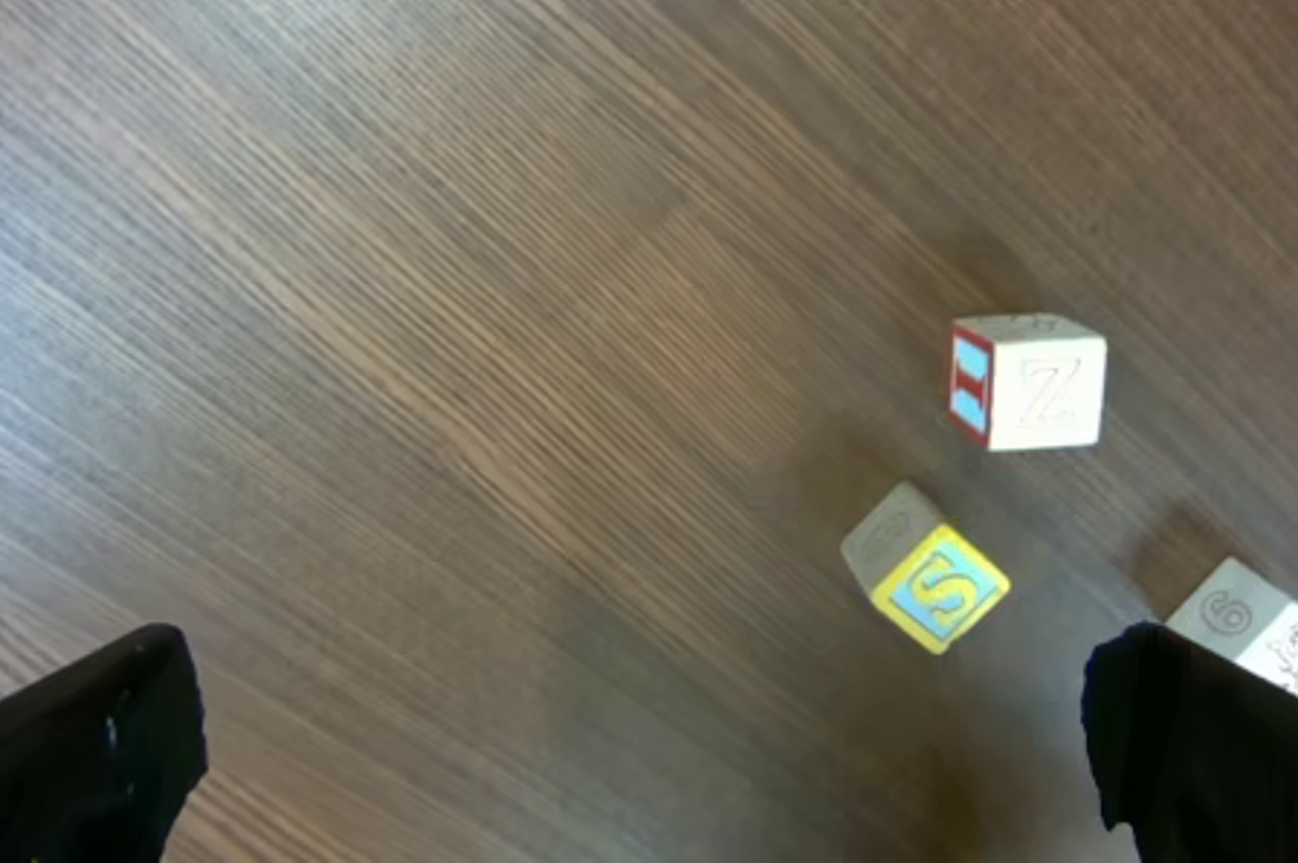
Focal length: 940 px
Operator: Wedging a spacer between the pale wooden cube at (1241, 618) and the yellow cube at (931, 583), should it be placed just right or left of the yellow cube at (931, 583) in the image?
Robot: right
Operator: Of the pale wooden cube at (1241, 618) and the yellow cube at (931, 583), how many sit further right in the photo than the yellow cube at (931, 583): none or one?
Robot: one
